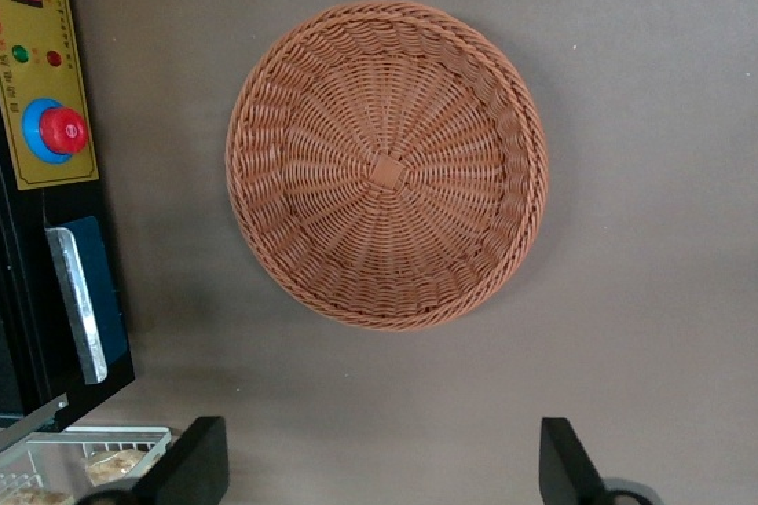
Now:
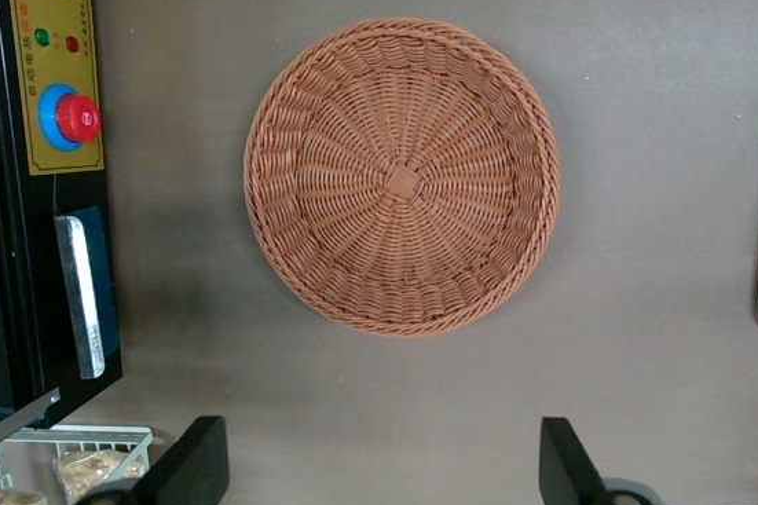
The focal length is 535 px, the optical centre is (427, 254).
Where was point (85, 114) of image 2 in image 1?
[70, 127]
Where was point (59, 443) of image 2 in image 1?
[85, 444]
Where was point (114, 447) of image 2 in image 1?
[136, 447]
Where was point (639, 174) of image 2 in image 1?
[639, 146]
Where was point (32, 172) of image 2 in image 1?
[20, 187]
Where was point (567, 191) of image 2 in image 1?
[562, 170]
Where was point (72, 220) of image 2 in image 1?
[62, 232]
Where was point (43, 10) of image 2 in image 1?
[19, 27]
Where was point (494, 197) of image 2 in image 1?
[483, 181]
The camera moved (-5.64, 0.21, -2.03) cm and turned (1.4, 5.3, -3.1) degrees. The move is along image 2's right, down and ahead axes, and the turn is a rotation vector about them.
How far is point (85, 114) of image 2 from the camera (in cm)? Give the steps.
Match in image 1: (70, 127)
Lens distortion: small
With the camera's turn undone = (70, 127) rotated by (-1.4, -5.3, 3.1) degrees = (4, 111)
Parallax in x = 4 − 85 = -81 px
Pixels from centre = 4 − 427 = -423 px
Depth = (focal length × move right − pixels from centre × move ahead) / parallax = (535 × (-5.64) − (-423) × (-2.03)) / (-81) = (-3017.4 − 858.69) / (-81) = -3876.09 / (-81) = 47.9 cm
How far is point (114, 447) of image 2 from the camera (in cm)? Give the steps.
Match in image 1: (136, 447)
Lens distortion: small
With the camera's turn undone = (136, 447) rotated by (-1.4, -5.3, 3.1) degrees = (54, 455)
Parallax in x = 54 − 114 = -60 px
Pixels from centre = 54 − 427 = -373 px
Depth = (focal length × move right − pixels from centre × move ahead) / parallax = (535 × (-5.64) − (-373) × (-2.03)) / (-60) = (-3017.4 − 757.19) / (-60) = -3774.59 / (-60) = 62.9 cm
